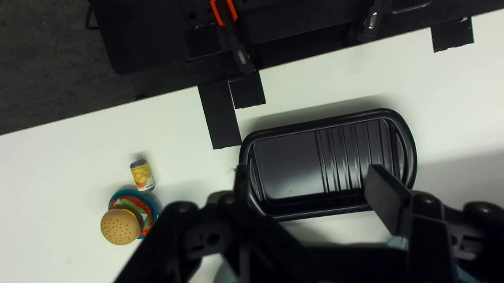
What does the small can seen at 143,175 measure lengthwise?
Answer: About 5.8 centimeters
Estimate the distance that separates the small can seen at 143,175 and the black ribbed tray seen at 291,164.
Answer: About 25.3 centimeters
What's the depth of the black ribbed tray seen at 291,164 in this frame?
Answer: About 47.2 centimeters
